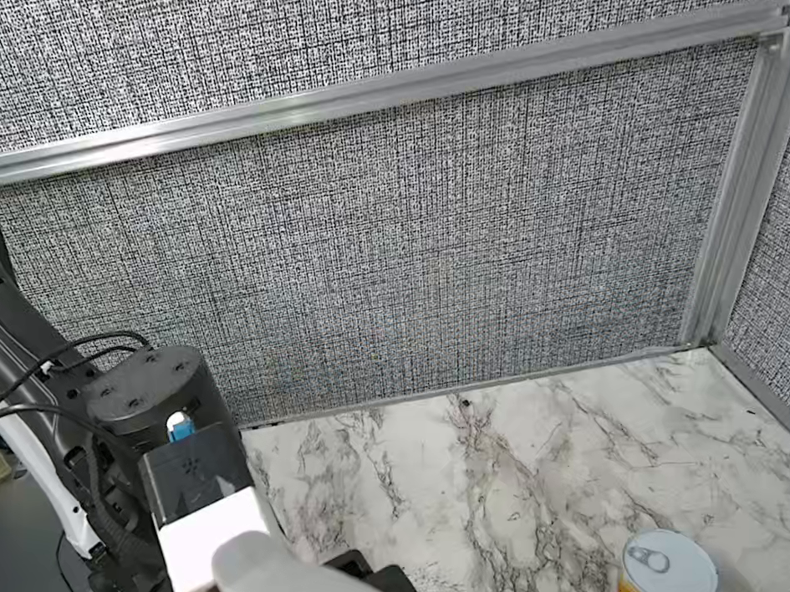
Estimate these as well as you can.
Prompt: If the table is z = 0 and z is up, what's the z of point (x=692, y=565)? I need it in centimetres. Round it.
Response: 6 cm.

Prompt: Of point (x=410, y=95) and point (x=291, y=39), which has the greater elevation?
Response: Point (x=291, y=39).

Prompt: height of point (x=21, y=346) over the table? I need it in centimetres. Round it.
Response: 36 cm.

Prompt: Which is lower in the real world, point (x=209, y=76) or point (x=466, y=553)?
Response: Point (x=466, y=553).

